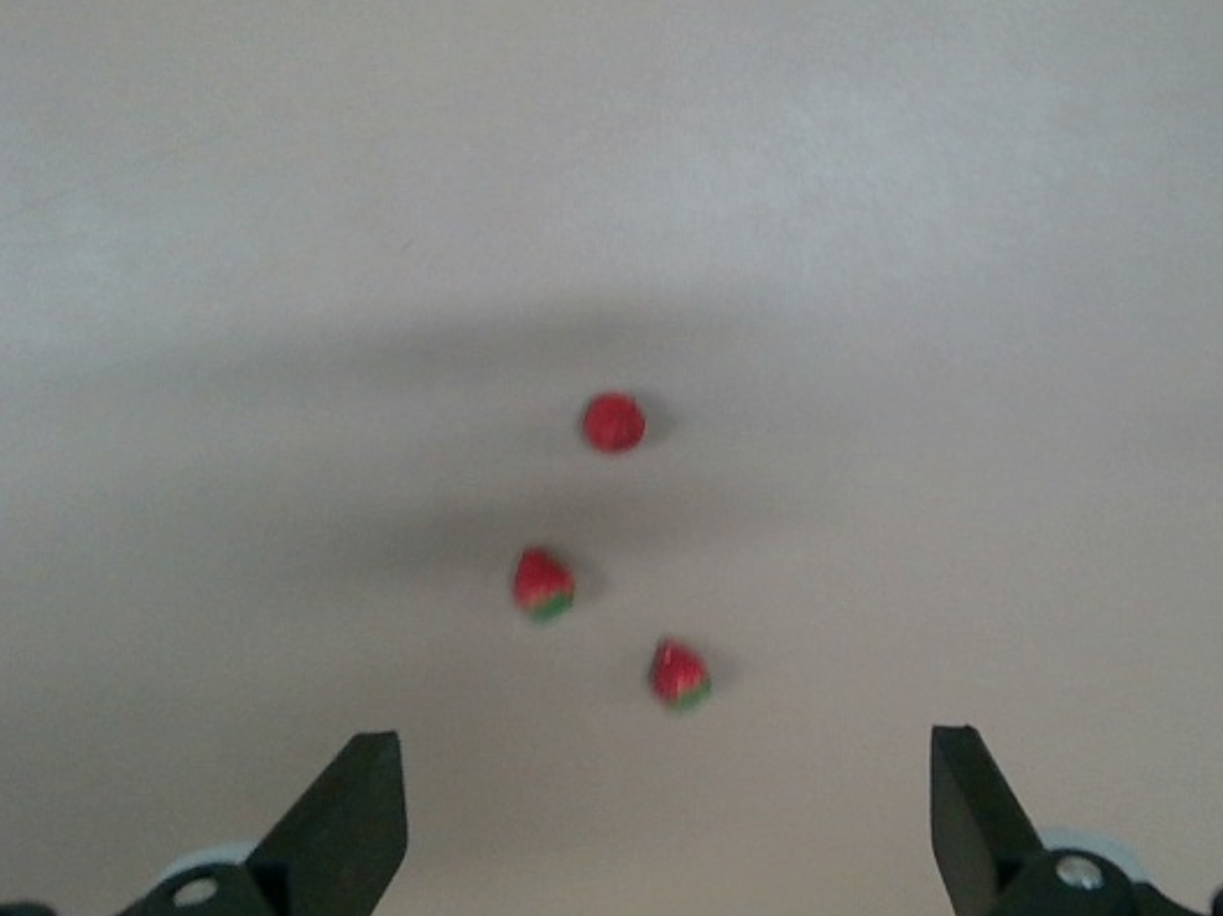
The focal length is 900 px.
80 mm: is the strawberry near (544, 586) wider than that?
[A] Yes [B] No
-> [B]
